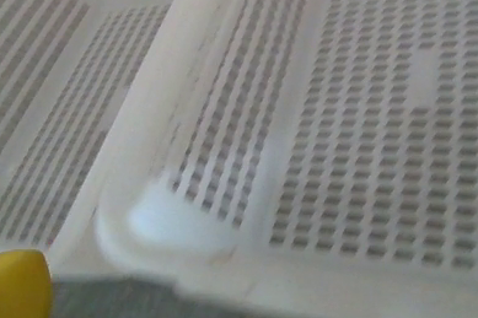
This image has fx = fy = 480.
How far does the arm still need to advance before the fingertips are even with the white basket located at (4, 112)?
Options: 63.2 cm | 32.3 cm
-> 32.3 cm
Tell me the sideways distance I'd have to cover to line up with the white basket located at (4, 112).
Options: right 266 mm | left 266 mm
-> left 266 mm
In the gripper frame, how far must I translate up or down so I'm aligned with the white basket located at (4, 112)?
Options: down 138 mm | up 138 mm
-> down 138 mm
